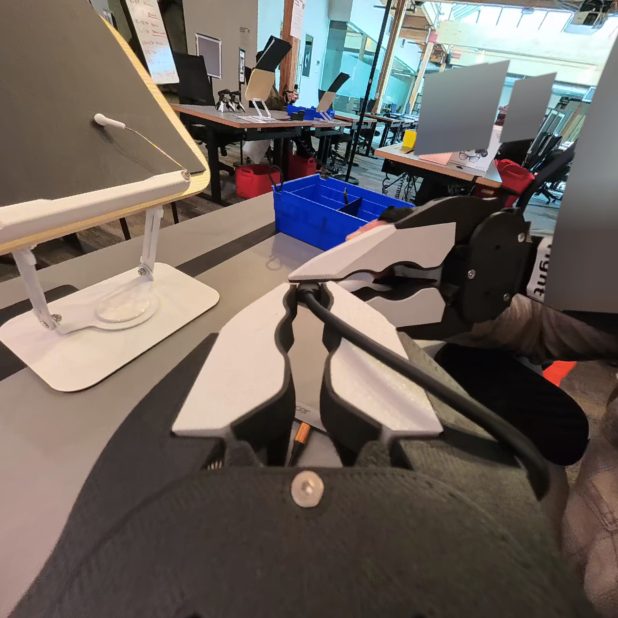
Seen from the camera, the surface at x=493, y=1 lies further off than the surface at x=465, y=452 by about 452.0 cm.
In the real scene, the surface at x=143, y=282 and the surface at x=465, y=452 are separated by 46.6 cm, point to point.
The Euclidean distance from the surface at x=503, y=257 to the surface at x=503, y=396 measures 25.7 cm.
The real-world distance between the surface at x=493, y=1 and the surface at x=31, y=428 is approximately 786.6 cm.
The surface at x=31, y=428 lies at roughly 24.6 cm from the camera.
